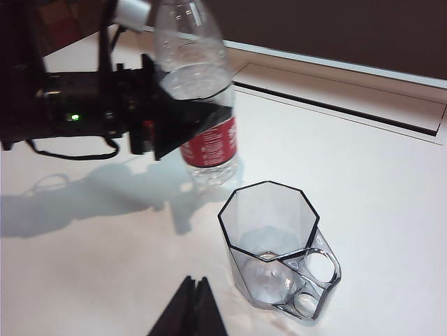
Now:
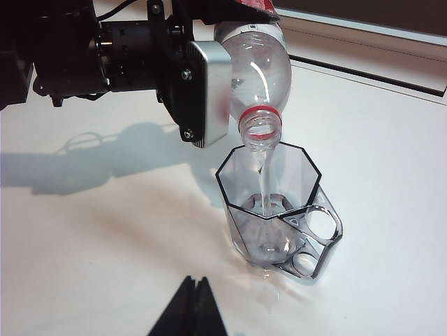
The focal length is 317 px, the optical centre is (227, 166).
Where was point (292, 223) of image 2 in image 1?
[292, 266]
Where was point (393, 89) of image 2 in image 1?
[386, 128]
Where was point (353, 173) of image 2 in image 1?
[349, 210]
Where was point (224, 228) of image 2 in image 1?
[225, 268]
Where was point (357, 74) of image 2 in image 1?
[349, 113]
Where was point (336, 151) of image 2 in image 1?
[333, 189]
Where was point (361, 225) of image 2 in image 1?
[359, 263]
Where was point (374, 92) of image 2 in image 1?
[366, 130]
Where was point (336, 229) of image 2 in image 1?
[335, 272]
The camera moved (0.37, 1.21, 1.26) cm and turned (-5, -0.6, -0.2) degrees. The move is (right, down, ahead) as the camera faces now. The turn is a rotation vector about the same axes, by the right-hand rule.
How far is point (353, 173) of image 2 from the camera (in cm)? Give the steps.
In image 1: (349, 210)
Lens distortion: small
Corrected for the turn = (349, 210) rotated by (5, 0.6, 0.2) degrees = (352, 183)
Disparity in y = 183 - 173 = 10 px
Pixels from centre = 183 - 166 = 17 px
Depth = (focal length · move down - pixels from centre · move ahead) / disparity = (317 · 1.21 - 17 · 1.26) / 10 = (383.57 - 21.42) / 10 = 362.15 / 10 = 36.2 cm
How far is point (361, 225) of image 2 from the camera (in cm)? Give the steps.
In image 1: (359, 263)
Lens distortion: small
Corrected for the turn = (359, 263) rotated by (5, 0.6, 0.2) degrees = (360, 234)
Disparity in y = 234 - 225 = 9 px, too small to triangulate
Depth by eye ≈ 32.6 cm
